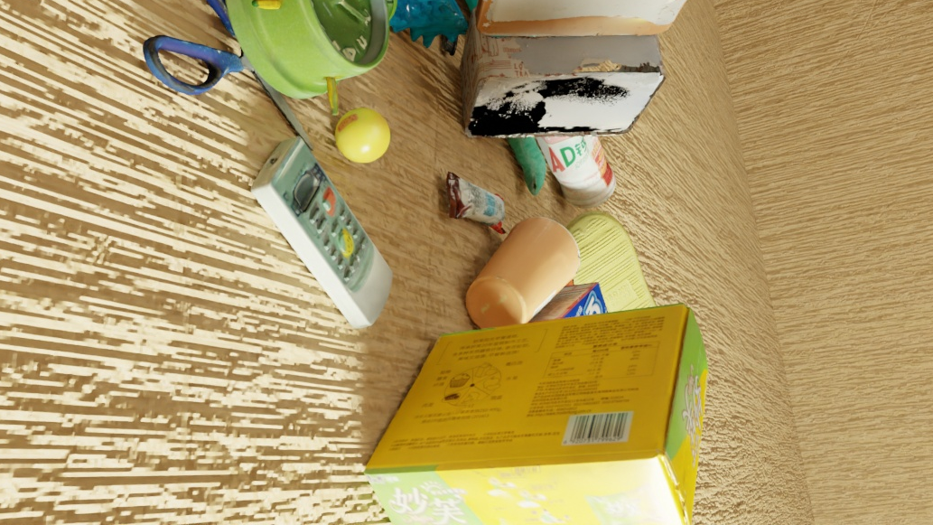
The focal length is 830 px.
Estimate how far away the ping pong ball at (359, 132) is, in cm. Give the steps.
Edges: (334, 135), (391, 135)
Actual size parallel to the image plane ≈ 4.2 cm
Apparent size = 391 - 334 = 57 px
Distance from the camera = focal length * actual size / apparent size = 830 * 4.2 / 57 = 61.2 cm
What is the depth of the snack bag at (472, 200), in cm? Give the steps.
Edges: (448, 172), (503, 235)
Actual size parallel to the image plane ≈ 7.8 cm
Apparent size = sqrt((503 - 448)^2 + (235 - 172)^2) = 84 px
Distance from the camera = focal length * actual size / apparent size = 830 * 7.8 / 84 = 77.1 cm
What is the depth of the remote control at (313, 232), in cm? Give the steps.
Edges: (269, 155), (378, 316)
Actual size parallel to the image plane ≈ 13.2 cm
Apparent size = sqrt((378 - 269)^2 + (316 - 155)^2) = 194 px
Distance from the camera = focal length * actual size / apparent size = 830 * 13.2 / 194 = 56.5 cm
